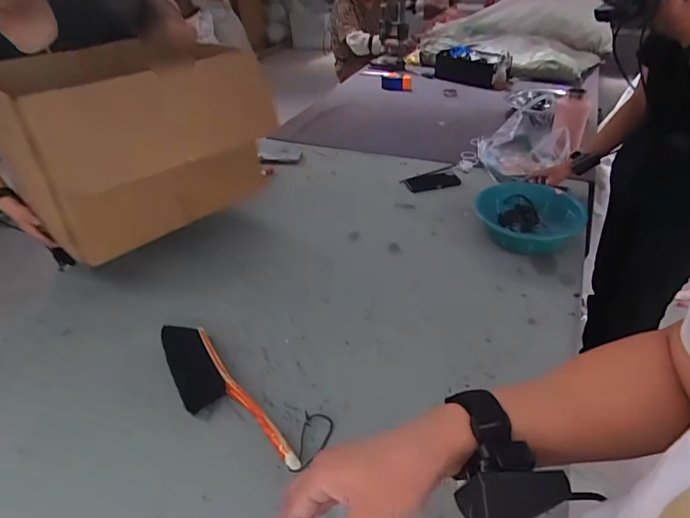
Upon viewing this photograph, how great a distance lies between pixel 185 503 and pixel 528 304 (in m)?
0.779

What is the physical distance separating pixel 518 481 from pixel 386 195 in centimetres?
127.4

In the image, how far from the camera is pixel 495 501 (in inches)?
10.80

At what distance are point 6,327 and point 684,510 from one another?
4.122 ft

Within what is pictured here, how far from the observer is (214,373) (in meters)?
0.872

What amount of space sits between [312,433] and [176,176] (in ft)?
2.218

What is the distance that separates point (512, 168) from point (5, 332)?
4.955ft

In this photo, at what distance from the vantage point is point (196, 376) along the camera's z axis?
0.871m

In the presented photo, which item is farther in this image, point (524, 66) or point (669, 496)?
point (524, 66)

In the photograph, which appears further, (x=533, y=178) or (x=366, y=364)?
(x=533, y=178)

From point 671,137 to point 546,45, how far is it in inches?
61.07

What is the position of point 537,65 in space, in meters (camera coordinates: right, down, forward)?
(1.019, -1.019, 2.416)

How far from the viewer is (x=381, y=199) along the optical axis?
56.94 inches

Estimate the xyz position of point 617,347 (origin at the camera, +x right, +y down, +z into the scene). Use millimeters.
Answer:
(210, 68, 352)

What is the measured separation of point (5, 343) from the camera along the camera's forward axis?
102.6cm

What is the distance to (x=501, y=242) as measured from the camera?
3.878 feet

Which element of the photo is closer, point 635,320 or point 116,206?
point 116,206

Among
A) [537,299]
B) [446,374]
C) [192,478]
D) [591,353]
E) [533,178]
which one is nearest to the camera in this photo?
[591,353]

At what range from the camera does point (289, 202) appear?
141.4cm

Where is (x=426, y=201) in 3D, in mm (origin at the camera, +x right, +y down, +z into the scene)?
(261, -185, 1470)

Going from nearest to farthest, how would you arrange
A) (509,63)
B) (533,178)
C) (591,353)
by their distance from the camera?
(591,353)
(533,178)
(509,63)

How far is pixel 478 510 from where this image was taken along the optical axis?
272 mm

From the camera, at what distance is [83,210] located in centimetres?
107.2
